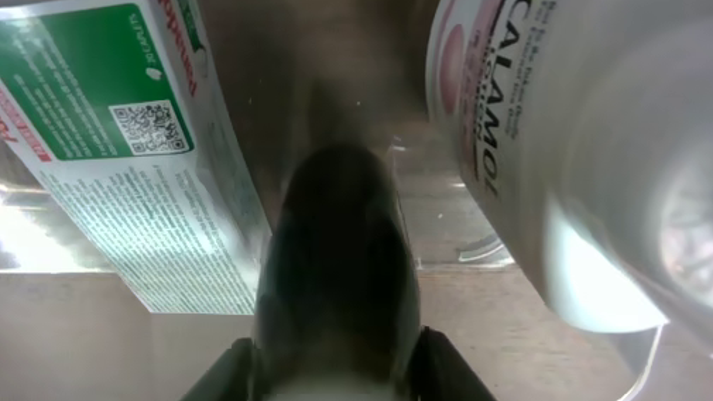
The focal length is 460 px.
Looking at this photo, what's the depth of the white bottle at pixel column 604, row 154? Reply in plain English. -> The camera sees the white bottle at pixel column 604, row 154 at a depth of 54 millimeters.
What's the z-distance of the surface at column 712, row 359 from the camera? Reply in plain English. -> The picture puts the surface at column 712, row 359 at a depth of 201 millimeters.
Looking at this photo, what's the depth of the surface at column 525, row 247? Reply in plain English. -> The depth of the surface at column 525, row 247 is 76 millimeters.
